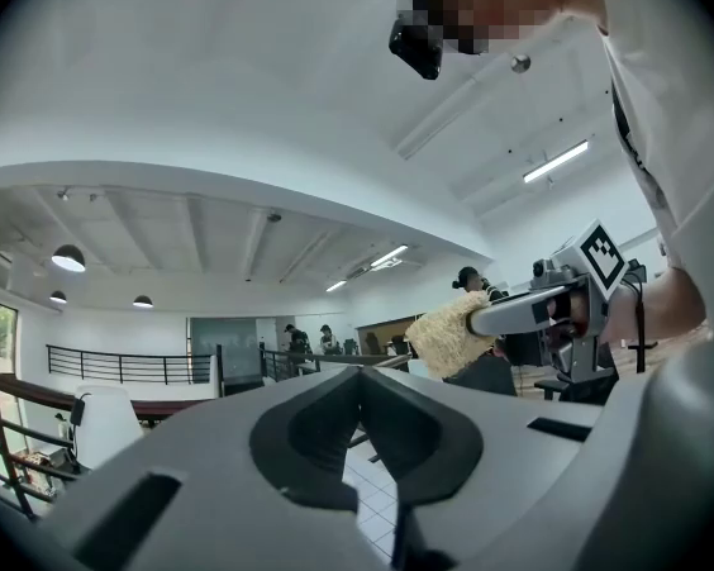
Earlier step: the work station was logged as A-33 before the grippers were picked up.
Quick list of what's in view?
In view are gripper jaws, a second handheld gripper with a tan fibrous pad, a person's arm, people in the background, black railings, a white chair, dome lamps and tube lights.
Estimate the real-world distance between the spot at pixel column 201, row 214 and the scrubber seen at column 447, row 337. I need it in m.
4.58 m
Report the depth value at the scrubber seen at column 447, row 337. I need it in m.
0.17 m
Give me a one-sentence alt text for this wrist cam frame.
A wide-angle gripper view of a bright white room with railings and ceiling lights, where a person holds a second gripper device at the right.
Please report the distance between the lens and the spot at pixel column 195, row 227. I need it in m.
3.35 m
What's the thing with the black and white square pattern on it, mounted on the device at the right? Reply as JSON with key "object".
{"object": "fiducial marker"}
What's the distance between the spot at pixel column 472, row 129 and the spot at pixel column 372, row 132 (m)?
1.53 m
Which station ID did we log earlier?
The station was logged as A-33.
